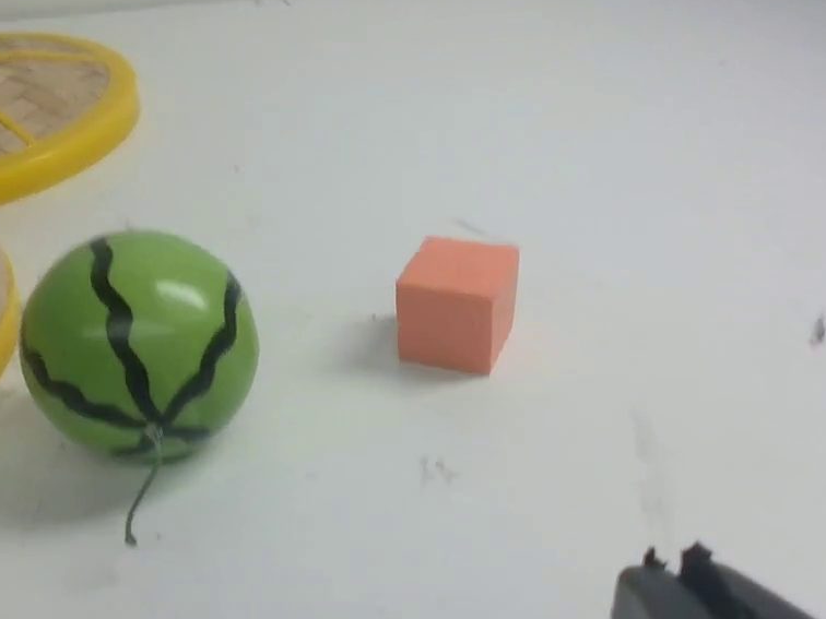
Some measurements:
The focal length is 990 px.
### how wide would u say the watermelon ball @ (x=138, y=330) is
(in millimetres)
71 mm.

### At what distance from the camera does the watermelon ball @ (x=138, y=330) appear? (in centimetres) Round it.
28 cm.

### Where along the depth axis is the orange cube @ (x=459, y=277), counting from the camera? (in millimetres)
335 mm.

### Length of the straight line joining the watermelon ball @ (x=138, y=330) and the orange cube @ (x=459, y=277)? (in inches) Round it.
5 in.

